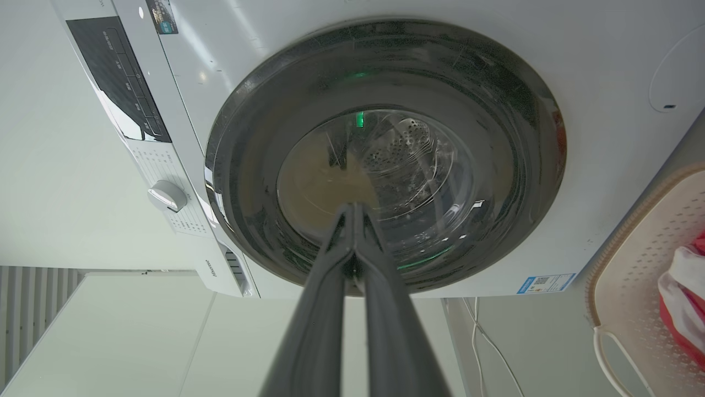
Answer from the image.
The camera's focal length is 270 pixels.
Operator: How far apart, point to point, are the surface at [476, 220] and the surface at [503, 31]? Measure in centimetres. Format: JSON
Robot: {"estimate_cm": 26.0}
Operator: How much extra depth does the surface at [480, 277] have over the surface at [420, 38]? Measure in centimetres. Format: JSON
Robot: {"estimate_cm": 27.4}
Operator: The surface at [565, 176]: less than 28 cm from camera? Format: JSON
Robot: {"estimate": false}
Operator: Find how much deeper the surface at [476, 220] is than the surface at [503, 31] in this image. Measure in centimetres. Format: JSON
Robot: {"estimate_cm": 14.4}
